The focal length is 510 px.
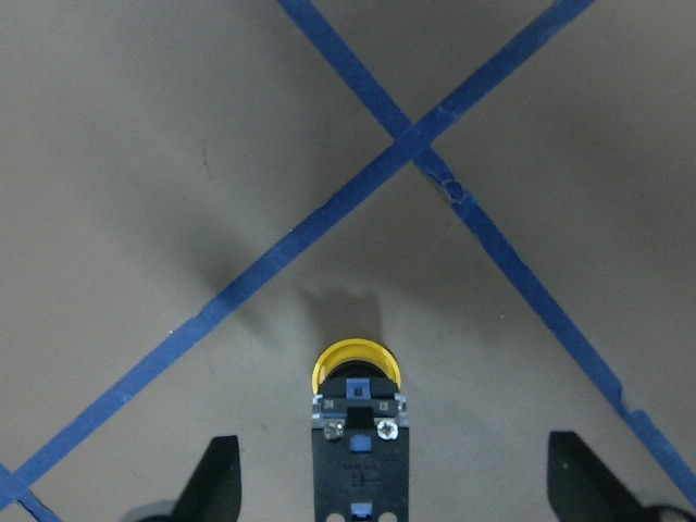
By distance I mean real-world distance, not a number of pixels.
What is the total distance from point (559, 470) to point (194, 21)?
200mm

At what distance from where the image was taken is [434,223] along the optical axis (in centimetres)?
21.4

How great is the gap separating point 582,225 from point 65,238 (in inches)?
8.63

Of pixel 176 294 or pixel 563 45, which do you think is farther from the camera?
pixel 176 294

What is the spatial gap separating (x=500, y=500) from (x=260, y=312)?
143 millimetres

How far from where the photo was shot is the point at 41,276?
220 mm

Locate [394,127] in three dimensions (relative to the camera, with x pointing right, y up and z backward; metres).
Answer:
(0.015, 0.054, -0.207)

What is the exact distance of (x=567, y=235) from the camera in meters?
0.214

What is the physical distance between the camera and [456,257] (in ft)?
0.710

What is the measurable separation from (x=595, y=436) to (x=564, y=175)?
0.120 metres

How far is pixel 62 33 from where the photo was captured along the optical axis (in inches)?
7.89

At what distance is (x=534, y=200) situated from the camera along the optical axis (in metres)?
0.212

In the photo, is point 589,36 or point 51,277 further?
point 51,277

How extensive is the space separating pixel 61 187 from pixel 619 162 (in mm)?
232

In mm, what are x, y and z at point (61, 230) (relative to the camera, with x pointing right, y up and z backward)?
(-126, 13, -216)

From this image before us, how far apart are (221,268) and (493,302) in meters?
0.118

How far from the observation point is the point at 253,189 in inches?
8.35

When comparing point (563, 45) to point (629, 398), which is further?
point (629, 398)

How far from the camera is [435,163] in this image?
0.687 feet

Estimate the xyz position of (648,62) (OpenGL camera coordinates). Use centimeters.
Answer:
(11.6, 7.8, -20.1)

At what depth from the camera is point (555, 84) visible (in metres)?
0.203
